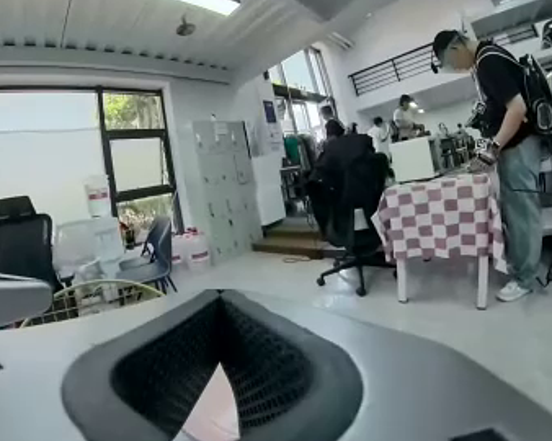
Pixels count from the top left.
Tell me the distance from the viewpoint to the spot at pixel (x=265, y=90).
Close to 423.2 cm.
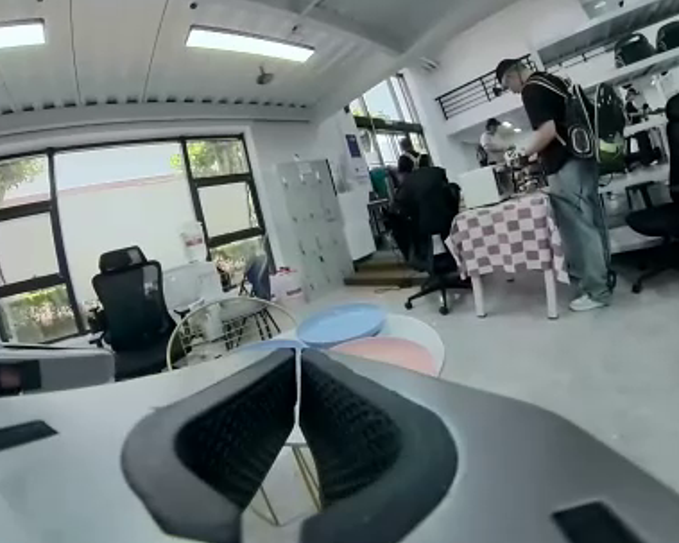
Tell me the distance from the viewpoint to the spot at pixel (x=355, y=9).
Close to 182.2 cm.
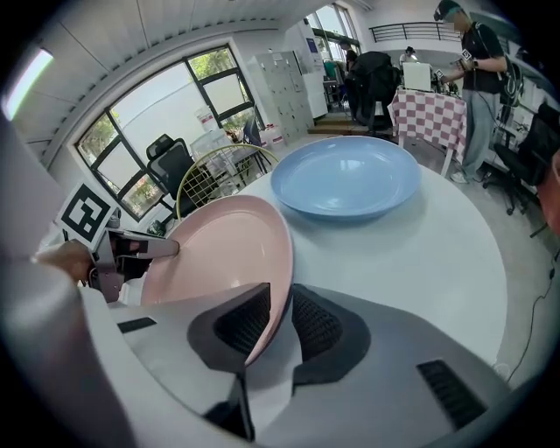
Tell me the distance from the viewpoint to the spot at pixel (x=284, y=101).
Close to 198.5 cm.
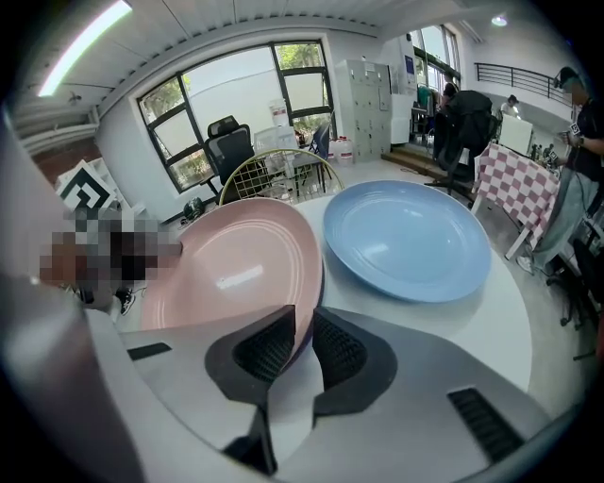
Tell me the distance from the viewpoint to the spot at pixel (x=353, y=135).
Close to 207.9 cm.
